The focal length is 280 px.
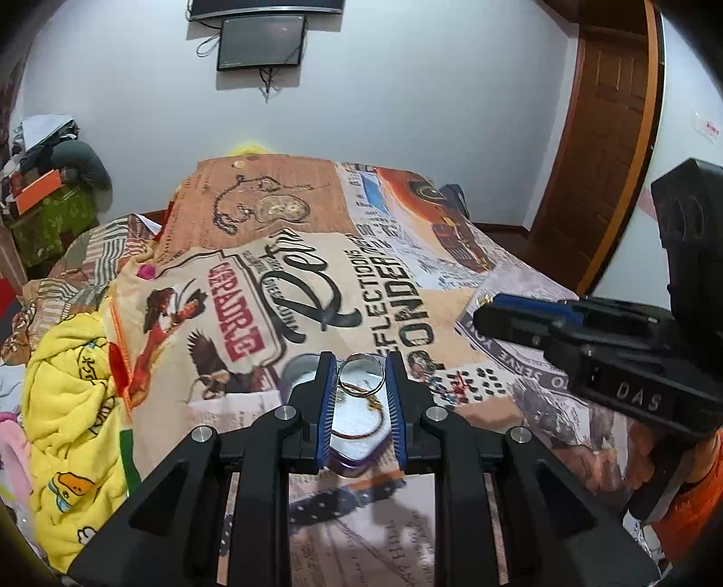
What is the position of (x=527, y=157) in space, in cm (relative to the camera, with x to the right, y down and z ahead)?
(124.6, -100.8, 165.1)

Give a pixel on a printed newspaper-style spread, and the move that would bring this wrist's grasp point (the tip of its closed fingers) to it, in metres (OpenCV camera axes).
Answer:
[316, 280], offset (-0.055, -0.047, 0.196)

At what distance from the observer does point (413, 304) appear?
0.33 meters

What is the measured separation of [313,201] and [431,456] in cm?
64.5

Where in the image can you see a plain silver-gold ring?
(361,356)

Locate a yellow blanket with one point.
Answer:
(68, 406)

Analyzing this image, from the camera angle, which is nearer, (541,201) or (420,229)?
(420,229)

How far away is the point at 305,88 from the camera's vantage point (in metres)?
1.09

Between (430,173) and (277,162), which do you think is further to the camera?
(430,173)

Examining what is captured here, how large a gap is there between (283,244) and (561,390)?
427 millimetres

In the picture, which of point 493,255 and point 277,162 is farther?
point 277,162

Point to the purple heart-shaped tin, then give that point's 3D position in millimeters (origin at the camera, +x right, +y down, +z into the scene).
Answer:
(353, 467), at (-6, 118, 159)

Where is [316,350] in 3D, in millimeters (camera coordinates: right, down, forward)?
(-46, 60, 273)

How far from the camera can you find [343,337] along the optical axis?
0.949 ft

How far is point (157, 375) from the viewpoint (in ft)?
0.79

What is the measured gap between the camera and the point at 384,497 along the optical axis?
0.16m

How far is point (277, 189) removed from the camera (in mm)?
645

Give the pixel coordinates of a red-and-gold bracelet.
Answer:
(361, 434)

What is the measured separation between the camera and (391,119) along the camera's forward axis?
1.31 m

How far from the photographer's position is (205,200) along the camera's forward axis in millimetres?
521

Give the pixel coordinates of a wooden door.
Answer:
[601,135]

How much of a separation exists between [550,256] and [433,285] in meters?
2.00

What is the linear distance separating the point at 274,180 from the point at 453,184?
4.294 ft
